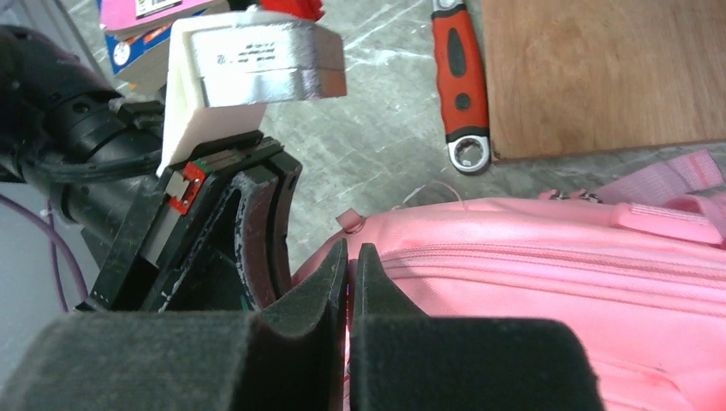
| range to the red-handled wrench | 29 cm |
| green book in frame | no |
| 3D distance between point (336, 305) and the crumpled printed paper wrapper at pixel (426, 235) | no crumpled printed paper wrapper in this image |
